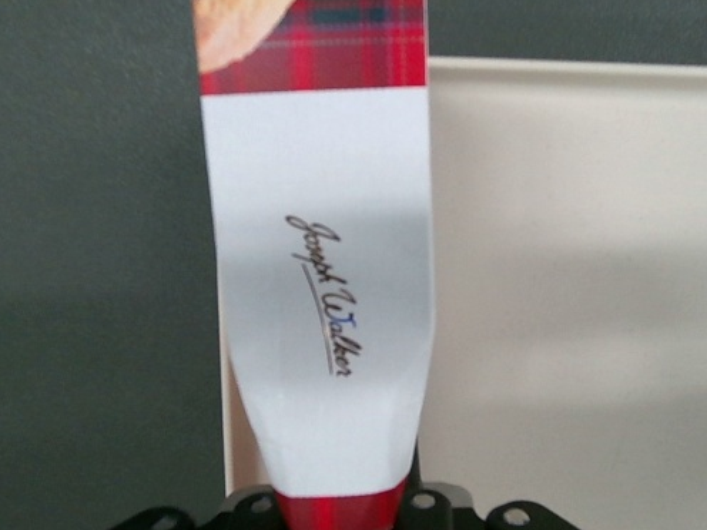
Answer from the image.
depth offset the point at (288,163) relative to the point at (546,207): -8.9 centimeters
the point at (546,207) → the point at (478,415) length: 8.0 centimeters
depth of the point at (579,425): 20.2 centimeters
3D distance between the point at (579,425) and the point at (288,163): 16.0 centimeters
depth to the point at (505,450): 20.4 centimeters
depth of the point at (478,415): 20.2 centimeters
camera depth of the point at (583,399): 20.0 centimeters
